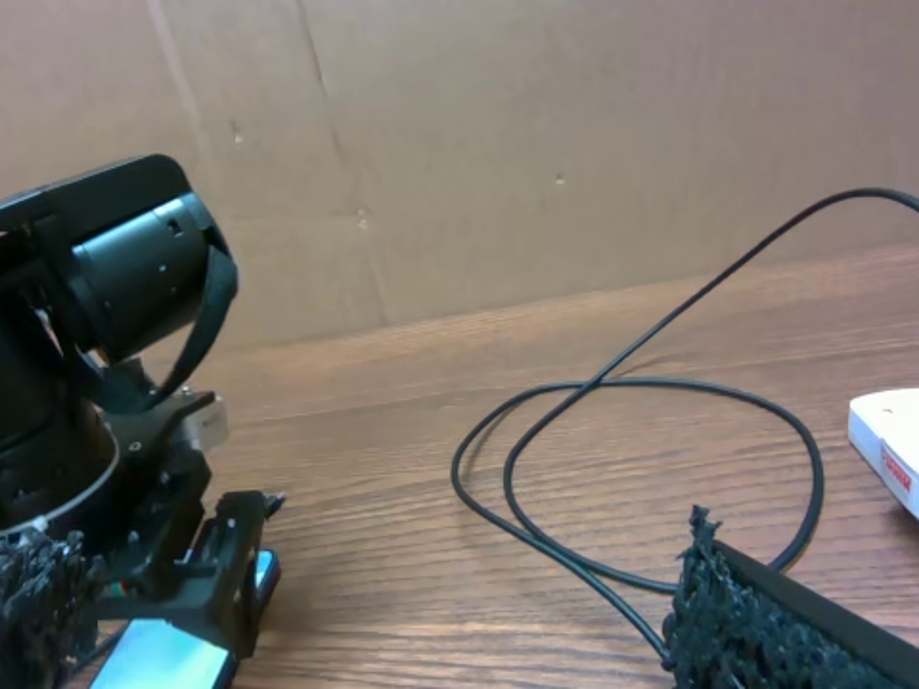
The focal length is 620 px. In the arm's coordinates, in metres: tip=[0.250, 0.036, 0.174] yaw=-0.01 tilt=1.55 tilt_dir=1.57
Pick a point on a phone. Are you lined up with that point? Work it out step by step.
Phone: at (161, 657)
Spot straight below the gripper: below the image
Gap right in the image ≈ -0.167 m
Gap up in the image ≈ 0.148 m
Image right, in the arm's axes = (cos(yaw), sin(yaw)) = (cos(-0.01), sin(-0.01)) = (1.000, -0.010)
Image up, in the arm's axes = (-sin(yaw), cos(yaw)) = (0.010, 1.000)
Move = gap right × image right + gap up × image up = -0.167 × (1.000, -0.010) + 0.148 × (0.010, 1.000) = (-0.166, 0.150) m
Target = tip + move = (0.250, 0.036) + (-0.166, 0.150) = (0.084, 0.186) m
Length of the move = √((-0.166)² + 0.150²) = 0.224 m
Lined up (within 0.02 m)? 0.224 ≥ 0.02, so no
